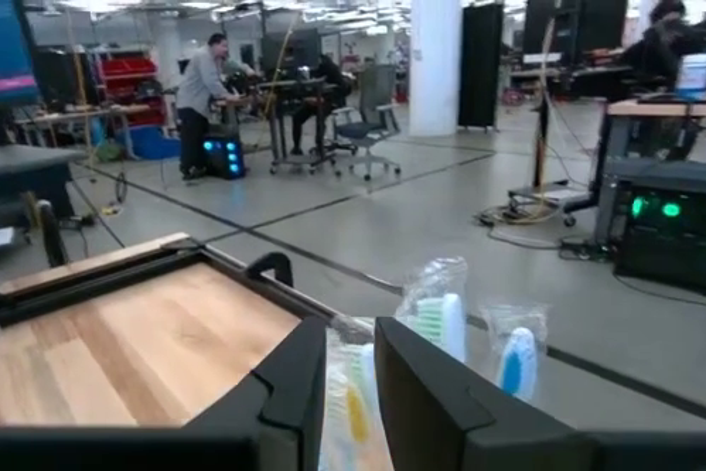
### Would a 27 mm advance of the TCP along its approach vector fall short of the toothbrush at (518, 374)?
Yep

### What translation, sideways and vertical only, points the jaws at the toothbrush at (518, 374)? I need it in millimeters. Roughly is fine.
68 mm to the right and 44 mm down

